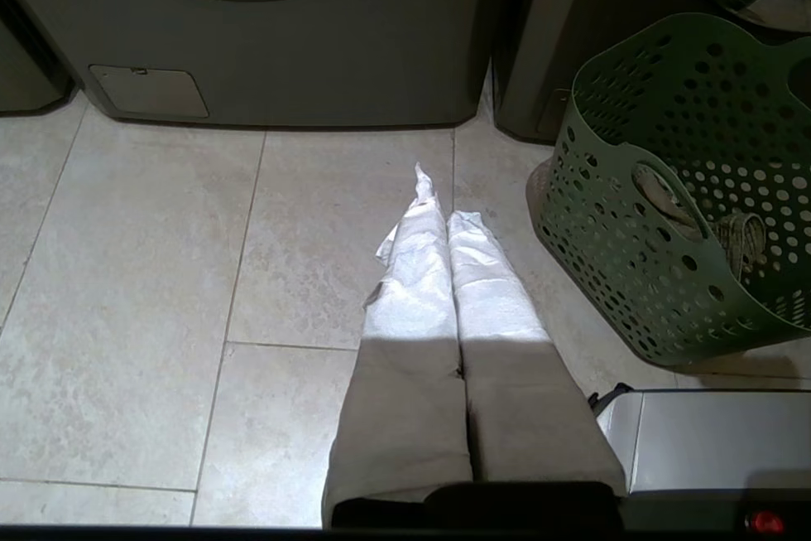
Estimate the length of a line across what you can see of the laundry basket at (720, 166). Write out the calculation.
Physical size ≈ 40.5 cm
Opposite edges: (687, 14), (760, 345)
Apparent size = √((760 - 687)² + (345 - 14)²) = 339 px
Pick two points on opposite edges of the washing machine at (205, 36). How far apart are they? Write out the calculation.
Physical size ≈ 63.6 cm
Opposite edges: (45, 36), (493, 36)
Apparent size = 493 - 45 = 448 px
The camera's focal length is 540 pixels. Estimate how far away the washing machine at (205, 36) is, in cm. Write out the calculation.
Depth = focal length · physical size / apparent size = 540 · 63.6 / 448 = 76.7 cm
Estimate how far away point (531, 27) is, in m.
0.747
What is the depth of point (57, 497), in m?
0.700
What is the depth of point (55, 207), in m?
0.869
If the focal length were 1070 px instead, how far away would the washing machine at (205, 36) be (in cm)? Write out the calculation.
Depth = focal length · physical size / apparent size = 1070 · 63.6 / 448 = 151.9 cm
